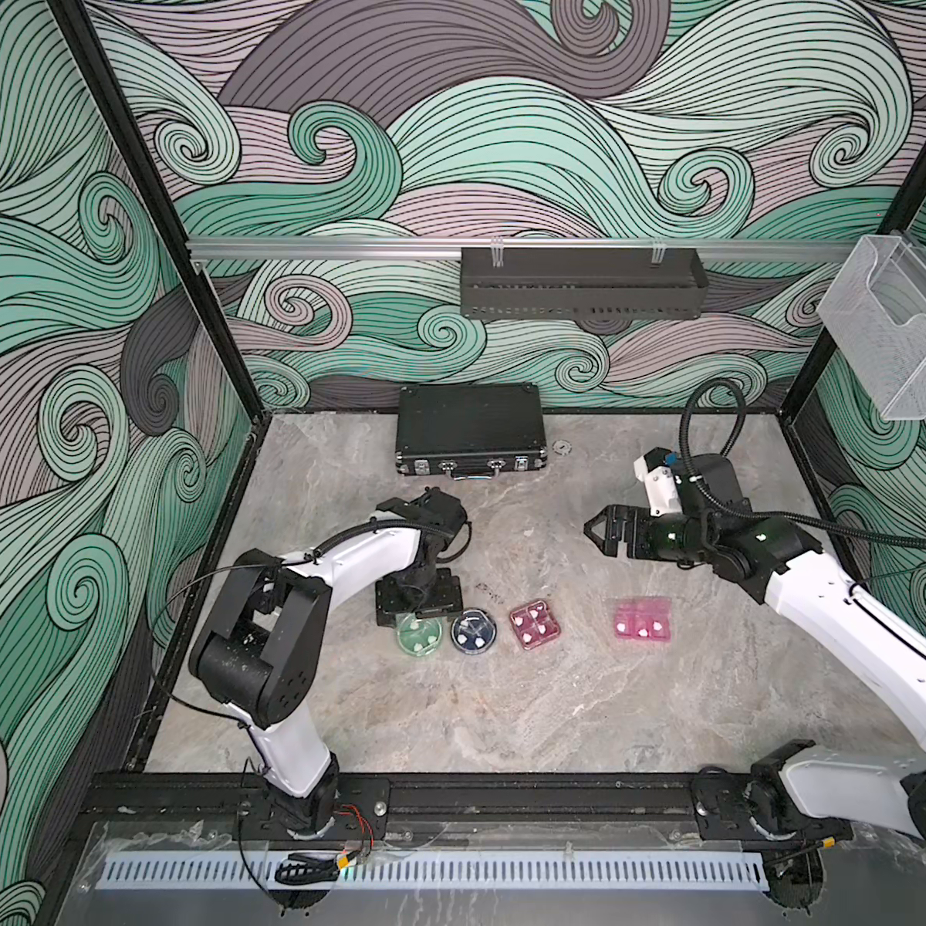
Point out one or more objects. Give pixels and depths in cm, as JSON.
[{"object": "dark pink square pillbox", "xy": [534, 623], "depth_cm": 90.8}, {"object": "black hard carrying case", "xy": [481, 433], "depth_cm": 113.1}]
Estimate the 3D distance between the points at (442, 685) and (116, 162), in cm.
92.3
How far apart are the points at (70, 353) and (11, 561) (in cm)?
27.3
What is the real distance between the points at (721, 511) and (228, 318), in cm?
97.2
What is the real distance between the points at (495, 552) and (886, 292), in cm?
80.6
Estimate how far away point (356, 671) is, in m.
0.87
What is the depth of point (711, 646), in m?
0.90
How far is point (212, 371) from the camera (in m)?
1.10
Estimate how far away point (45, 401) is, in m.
0.70
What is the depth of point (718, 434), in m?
1.20
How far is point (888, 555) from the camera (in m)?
0.97
